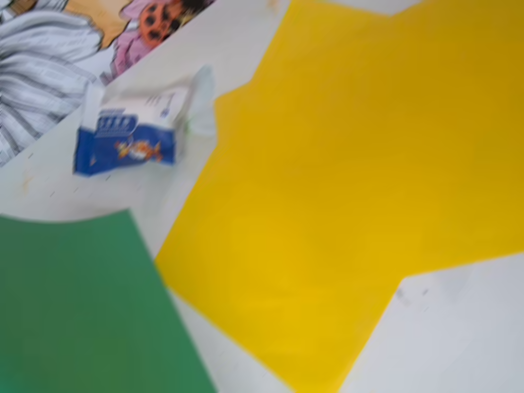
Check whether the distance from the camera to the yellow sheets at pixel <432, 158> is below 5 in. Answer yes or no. No.
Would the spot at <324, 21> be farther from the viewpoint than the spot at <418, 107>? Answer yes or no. Yes.
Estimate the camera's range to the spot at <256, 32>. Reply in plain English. Approximately 15.7 in.
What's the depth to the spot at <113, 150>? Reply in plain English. Close to 15.5 in.
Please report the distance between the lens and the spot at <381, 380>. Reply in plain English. 10.1 in or so.
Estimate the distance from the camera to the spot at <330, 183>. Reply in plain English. 12.5 in or so.
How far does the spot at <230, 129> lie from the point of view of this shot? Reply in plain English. That's 14.8 in.
